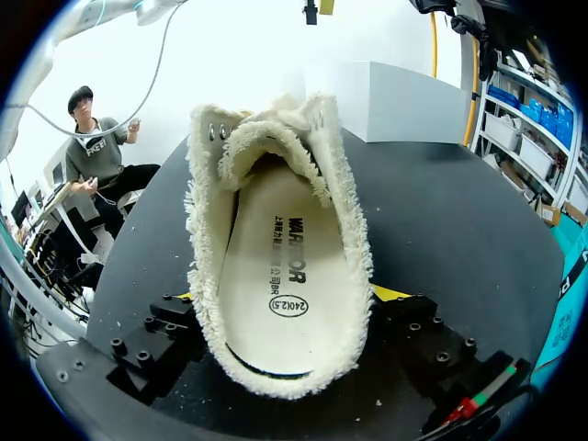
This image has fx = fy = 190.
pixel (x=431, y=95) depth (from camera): 0.236 m
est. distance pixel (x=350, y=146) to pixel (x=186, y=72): 1.332 m
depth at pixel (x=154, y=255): 0.143 m
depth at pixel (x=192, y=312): 0.066 m
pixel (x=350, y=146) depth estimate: 0.281 m
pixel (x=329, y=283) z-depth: 0.088 m
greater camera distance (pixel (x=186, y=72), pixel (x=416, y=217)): pixel (x=186, y=72)
